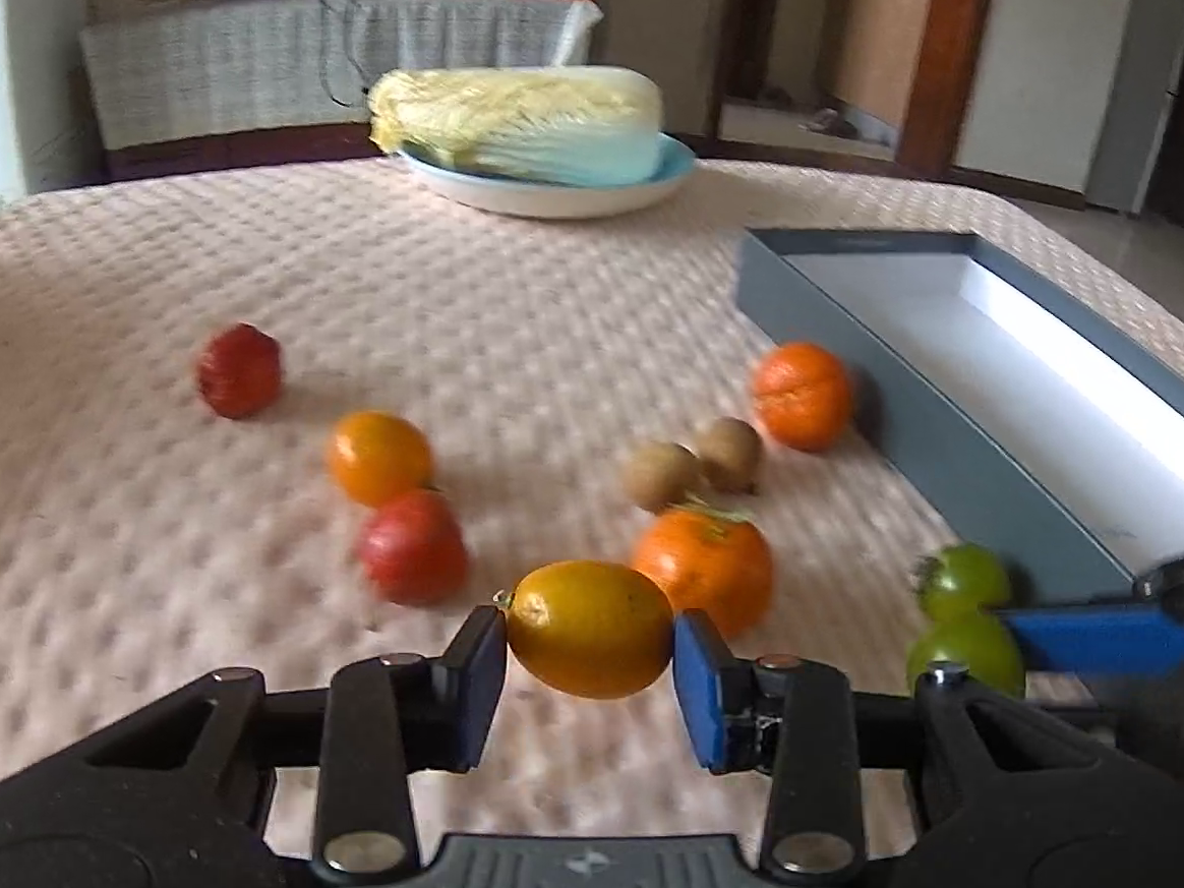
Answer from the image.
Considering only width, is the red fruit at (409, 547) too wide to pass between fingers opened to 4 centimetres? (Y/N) N.
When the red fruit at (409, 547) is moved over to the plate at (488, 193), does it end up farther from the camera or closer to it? farther
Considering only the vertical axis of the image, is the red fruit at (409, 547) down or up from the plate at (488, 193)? down
